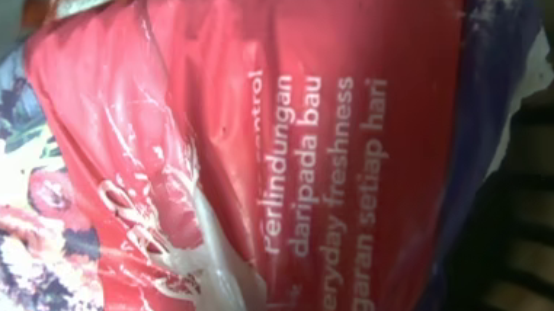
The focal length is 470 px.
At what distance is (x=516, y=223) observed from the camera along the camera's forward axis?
24.8 centimetres

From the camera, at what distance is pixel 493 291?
0.811 feet

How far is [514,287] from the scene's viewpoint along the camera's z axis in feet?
0.797

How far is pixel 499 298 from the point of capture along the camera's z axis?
244 mm

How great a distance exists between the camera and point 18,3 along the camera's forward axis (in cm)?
21.0

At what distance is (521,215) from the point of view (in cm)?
24.7

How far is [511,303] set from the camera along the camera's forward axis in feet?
0.780
